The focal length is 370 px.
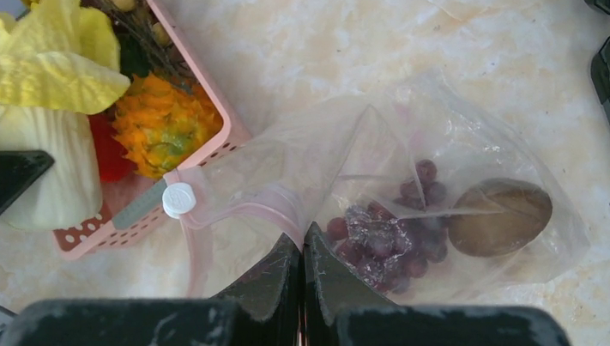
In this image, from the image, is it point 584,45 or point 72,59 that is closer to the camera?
point 72,59

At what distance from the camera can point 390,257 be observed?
1.087 ft

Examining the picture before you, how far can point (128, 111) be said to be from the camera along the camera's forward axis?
0.335 m

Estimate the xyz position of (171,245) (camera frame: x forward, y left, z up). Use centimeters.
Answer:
(41.2, 14.8, -8.1)

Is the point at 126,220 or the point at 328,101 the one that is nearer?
the point at 126,220

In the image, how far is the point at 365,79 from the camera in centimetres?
38.2

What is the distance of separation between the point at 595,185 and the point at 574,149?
34mm

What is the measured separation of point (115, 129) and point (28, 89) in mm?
103

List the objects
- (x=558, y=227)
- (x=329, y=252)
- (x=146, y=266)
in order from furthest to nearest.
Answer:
(x=146, y=266)
(x=558, y=227)
(x=329, y=252)

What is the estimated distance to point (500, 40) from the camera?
1.148ft

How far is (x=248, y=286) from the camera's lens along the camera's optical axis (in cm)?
8.5

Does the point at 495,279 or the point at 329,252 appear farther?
the point at 495,279

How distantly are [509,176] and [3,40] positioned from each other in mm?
418

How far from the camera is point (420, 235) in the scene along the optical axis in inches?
12.95

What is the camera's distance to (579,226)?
30.3cm

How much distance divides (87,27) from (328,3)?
0.238m

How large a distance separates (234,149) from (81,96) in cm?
13.8

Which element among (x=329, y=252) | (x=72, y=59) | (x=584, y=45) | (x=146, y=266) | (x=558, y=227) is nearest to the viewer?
(x=329, y=252)

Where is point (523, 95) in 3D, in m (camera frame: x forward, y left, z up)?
(0.335, -0.201, 0.071)

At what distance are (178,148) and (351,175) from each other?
6.40 inches

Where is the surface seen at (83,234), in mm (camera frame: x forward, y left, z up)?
(375, 223, -62)

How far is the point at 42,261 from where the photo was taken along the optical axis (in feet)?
1.508

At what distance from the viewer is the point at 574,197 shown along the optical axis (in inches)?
12.18
